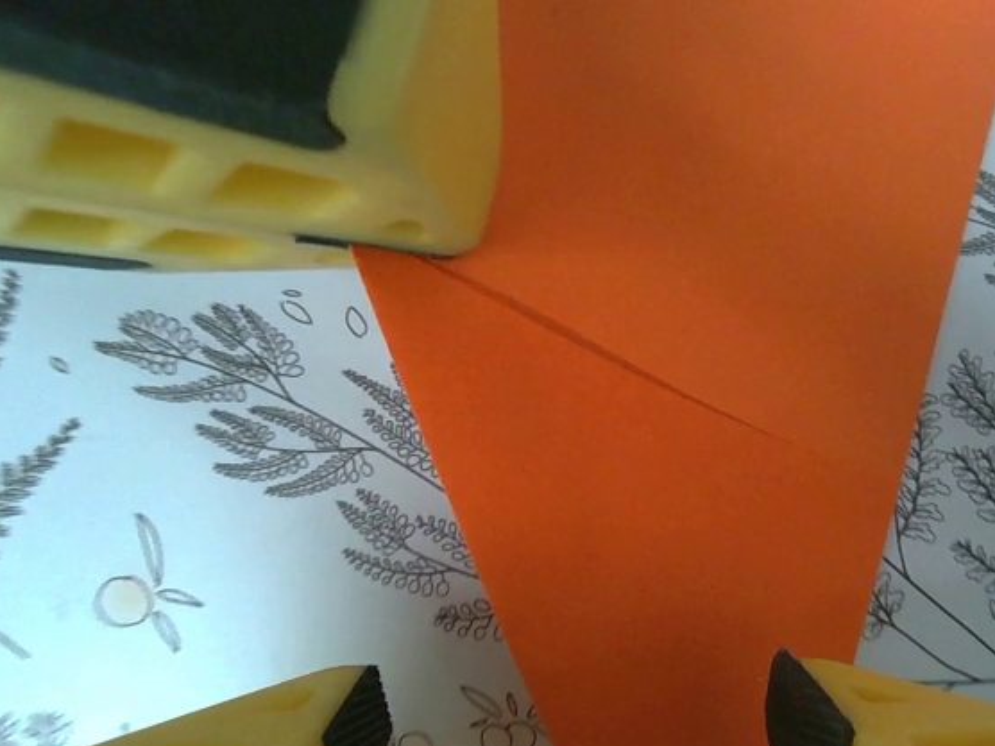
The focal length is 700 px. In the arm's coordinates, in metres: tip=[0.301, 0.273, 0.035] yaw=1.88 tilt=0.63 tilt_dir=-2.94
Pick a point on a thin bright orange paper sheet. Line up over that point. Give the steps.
Thin bright orange paper sheet: pixel (664, 380)
Going straight down, the gripper lands at: (570, 671)
Gap right in the image ≈ 0.017 m
Gap up in the image ≈ 0.048 m
Image right, in the arm's axes = (cos(yaw), sin(yaw)) = (cos(1.88), sin(1.88)) = (-0.304, 0.953)
Image up, in the arm's axes = (-sin(yaw), cos(yaw)) = (-0.953, -0.304)
Move = gap right · image right + gap up · image up = 0.017 · (-0.304, 0.953) + 0.048 · (-0.953, -0.304) = (-0.051, 0.002) m
Target = tip + move = (0.301, 0.273) + (-0.051, 0.002) = (0.250, 0.275) m
Distance to move = √((-0.051)² + 0.002²) = 0.051 m
Lined up already (within 0.02 m)? 0.051 ≥ 0.02, so no
